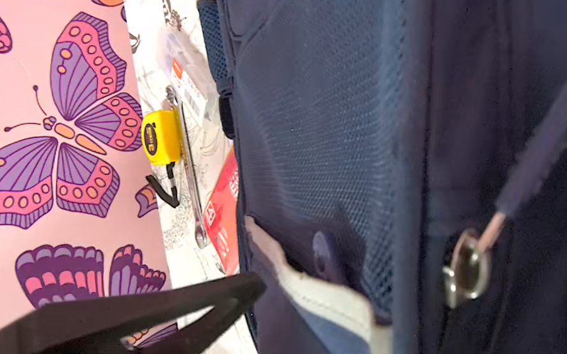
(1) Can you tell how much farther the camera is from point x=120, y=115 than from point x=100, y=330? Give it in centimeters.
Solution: 52.3 cm.
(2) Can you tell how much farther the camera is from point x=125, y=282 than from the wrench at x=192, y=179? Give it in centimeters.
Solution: 17.6 cm.
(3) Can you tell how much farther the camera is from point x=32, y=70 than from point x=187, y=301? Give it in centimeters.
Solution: 46.8 cm.
